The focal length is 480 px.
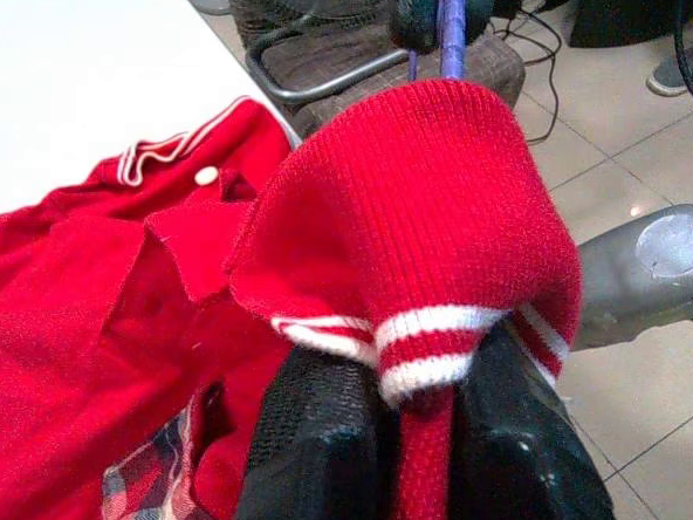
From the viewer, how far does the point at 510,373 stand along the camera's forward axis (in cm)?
6.0

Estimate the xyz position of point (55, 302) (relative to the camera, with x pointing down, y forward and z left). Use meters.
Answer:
(0.025, 0.270, 0.168)

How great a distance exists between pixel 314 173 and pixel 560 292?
4.0 cm

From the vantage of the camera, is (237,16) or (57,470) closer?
(57,470)

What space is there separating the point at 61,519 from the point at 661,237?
421 mm

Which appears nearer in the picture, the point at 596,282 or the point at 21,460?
the point at 21,460

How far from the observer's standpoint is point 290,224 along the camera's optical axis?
0.241 ft

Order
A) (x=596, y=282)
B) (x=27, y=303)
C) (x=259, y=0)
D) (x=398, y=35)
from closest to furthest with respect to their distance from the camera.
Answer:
(x=398, y=35), (x=27, y=303), (x=596, y=282), (x=259, y=0)

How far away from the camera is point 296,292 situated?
0.07 m

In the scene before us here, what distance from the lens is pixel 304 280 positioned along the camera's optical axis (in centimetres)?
7.5

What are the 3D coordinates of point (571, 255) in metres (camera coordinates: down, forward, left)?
(-0.001, 0.067, -0.033)

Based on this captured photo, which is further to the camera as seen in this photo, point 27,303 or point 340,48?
point 340,48

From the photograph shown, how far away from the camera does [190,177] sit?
0.32 meters

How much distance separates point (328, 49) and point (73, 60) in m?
0.56

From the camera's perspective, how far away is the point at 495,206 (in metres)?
0.06

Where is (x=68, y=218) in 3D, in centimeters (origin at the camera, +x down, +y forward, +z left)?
(-2.8, 31.1, 18.5)

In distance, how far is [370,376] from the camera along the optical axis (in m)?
0.06

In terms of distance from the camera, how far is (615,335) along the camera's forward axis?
0.39 m

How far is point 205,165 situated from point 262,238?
0.873 ft

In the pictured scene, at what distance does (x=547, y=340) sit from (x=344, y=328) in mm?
34

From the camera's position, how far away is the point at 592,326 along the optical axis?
1.284 feet

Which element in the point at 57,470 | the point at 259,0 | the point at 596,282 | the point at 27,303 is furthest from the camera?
the point at 259,0

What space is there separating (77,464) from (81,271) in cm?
11.6
